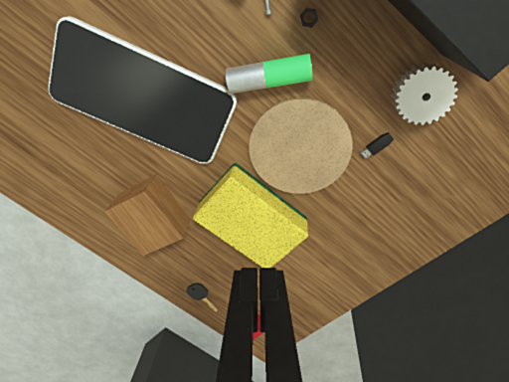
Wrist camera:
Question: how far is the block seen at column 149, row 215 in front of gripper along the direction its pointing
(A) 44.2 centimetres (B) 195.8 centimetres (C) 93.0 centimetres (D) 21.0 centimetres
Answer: D

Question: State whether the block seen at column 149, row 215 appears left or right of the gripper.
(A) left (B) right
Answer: A

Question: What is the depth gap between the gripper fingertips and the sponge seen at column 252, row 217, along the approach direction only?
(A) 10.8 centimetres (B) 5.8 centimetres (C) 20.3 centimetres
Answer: C

